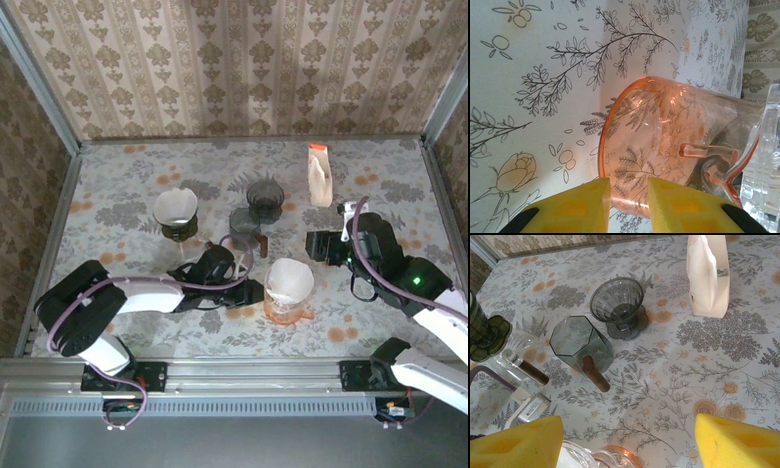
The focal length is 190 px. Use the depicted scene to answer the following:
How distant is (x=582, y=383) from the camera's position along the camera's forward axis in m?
0.384

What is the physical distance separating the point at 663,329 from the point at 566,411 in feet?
0.830

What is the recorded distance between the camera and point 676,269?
1.479 ft

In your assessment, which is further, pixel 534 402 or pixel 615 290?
pixel 615 290

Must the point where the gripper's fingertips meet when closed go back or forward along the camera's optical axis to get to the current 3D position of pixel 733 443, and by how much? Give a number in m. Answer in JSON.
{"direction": "back", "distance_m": 0.030}

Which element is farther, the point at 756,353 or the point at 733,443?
the point at 756,353

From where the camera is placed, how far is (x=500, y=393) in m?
0.432

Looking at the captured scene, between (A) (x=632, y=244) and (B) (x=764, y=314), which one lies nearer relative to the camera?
(B) (x=764, y=314)

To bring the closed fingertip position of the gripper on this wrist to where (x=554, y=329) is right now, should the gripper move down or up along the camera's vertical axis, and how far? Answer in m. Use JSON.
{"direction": "up", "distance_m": 0.075}

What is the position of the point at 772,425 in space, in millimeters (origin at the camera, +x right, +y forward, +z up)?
(210, 268, -105)

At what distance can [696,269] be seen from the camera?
321 millimetres

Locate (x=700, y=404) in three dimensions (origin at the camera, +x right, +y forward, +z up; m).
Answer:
(0.120, 0.307, -0.086)

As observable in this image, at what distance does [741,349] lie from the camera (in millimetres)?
326

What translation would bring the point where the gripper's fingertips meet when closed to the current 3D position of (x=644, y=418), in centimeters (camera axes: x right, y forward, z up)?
(3.0, 22.8, -7.8)

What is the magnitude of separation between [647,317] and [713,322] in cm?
13.0

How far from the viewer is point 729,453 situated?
65 mm

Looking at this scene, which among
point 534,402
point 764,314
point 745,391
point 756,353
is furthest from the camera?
point 764,314

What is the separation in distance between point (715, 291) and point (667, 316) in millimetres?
107

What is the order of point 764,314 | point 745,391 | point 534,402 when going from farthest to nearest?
point 764,314, point 745,391, point 534,402

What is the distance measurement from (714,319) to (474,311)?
0.409 metres

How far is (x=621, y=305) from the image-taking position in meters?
0.399

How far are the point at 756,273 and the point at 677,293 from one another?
162 mm

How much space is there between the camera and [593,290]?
0.497 m

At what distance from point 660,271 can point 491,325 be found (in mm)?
387

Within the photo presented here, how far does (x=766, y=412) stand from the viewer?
0.906 feet

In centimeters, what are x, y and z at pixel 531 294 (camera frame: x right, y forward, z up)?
(-28.9, 57.0, 17.4)

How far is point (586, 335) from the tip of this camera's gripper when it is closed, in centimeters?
23.8
